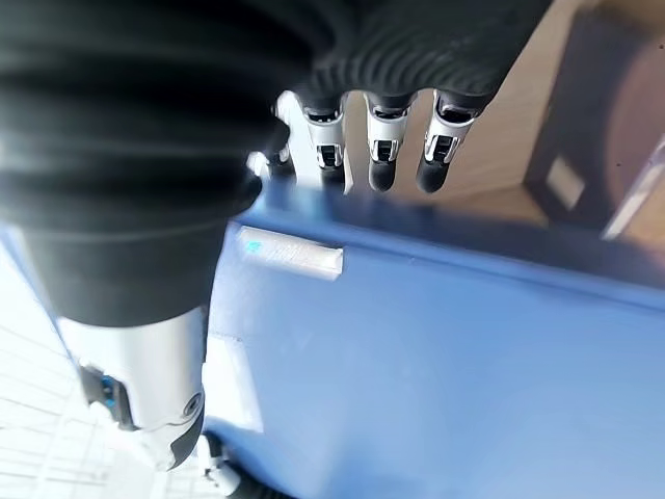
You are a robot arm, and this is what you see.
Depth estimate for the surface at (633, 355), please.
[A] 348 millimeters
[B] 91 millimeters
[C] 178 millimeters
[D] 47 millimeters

B

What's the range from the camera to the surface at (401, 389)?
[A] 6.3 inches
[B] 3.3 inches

A

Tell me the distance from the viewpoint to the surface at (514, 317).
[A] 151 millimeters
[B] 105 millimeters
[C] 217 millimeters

B

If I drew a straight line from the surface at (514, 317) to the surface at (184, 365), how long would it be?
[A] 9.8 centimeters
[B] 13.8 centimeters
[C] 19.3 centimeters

A

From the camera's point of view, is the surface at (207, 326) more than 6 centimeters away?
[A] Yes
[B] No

A

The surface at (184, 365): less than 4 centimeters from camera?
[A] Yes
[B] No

B

